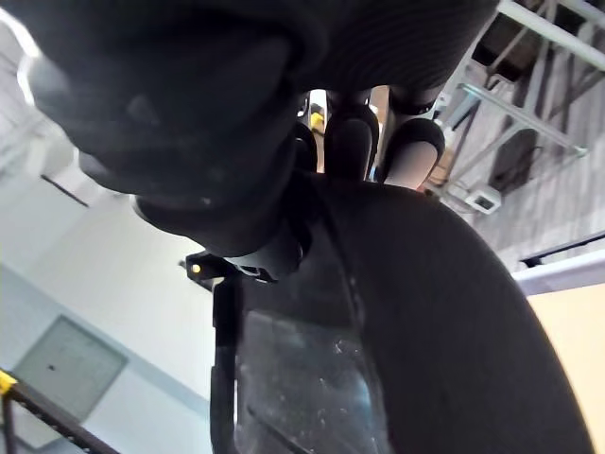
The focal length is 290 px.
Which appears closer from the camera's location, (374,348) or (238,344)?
(374,348)

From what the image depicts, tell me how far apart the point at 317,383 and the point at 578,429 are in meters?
0.073

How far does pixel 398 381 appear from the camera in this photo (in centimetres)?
6.4

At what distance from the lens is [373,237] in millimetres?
72

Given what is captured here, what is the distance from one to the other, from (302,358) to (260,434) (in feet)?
0.295

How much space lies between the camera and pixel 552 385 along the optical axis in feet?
0.225

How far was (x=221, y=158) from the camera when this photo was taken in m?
0.054

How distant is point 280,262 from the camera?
0.088 meters

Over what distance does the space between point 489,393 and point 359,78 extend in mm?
79

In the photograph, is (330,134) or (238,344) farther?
(238,344)

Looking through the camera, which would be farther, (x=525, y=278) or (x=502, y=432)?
(x=525, y=278)

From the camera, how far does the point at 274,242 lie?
8.2cm

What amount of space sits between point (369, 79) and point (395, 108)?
1.64 inches

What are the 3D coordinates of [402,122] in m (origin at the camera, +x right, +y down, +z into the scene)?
(0.039, -0.042, 0.104)

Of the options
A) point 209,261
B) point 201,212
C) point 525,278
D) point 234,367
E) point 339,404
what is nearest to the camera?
point 201,212

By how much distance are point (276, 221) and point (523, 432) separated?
75 mm

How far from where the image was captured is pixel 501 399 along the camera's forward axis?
6.7cm

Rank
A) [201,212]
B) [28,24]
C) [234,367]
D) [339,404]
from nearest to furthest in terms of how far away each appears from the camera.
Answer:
1. [28,24]
2. [201,212]
3. [339,404]
4. [234,367]

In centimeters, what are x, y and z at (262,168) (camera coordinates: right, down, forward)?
(-0.7, -1.5, 6.2)

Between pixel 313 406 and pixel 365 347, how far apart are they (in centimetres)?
6.6

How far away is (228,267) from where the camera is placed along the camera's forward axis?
0.520 feet

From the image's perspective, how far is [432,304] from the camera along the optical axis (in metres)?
0.071

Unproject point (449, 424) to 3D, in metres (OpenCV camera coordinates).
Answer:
(0.034, 0.041, 0.063)
